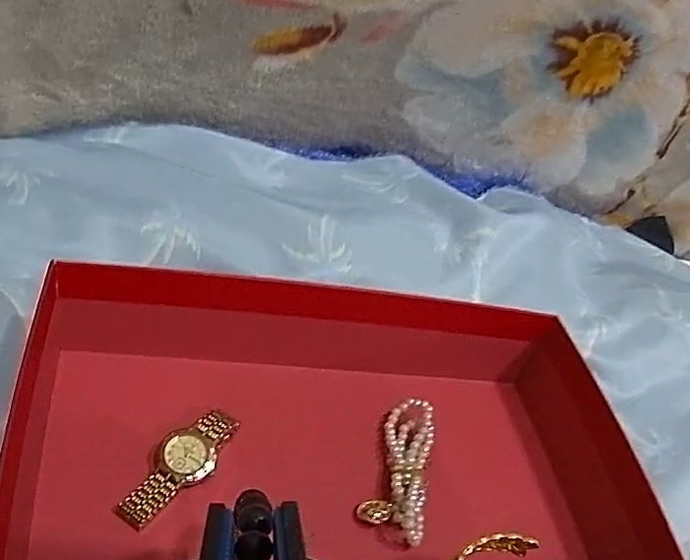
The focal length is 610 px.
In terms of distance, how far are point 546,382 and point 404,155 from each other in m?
0.203

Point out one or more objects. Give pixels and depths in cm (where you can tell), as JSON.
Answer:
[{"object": "gold watch", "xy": [180, 465], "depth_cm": 20.9}, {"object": "red tray", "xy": [94, 354], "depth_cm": 24.6}, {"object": "pearl bracelet", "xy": [407, 469]}]

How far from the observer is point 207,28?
0.342m

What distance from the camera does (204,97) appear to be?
0.378m

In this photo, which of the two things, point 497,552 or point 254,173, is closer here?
point 497,552

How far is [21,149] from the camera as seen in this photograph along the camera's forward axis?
0.338 metres

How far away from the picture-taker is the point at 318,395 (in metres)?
0.268

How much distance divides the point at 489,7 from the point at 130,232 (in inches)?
10.04

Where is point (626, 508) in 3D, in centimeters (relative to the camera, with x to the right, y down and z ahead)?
(12.3, 9.1, 22.5)

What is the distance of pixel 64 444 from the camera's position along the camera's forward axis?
207 mm

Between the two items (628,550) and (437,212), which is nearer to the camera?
(628,550)

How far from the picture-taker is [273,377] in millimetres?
268

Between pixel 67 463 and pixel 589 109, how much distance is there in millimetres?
400

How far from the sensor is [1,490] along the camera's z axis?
0.464ft

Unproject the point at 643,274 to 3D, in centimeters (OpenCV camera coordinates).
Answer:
(22.6, -1.1, 41.9)

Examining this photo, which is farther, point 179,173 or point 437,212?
point 437,212

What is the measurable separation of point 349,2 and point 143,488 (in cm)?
29.1

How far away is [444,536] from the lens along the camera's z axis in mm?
227
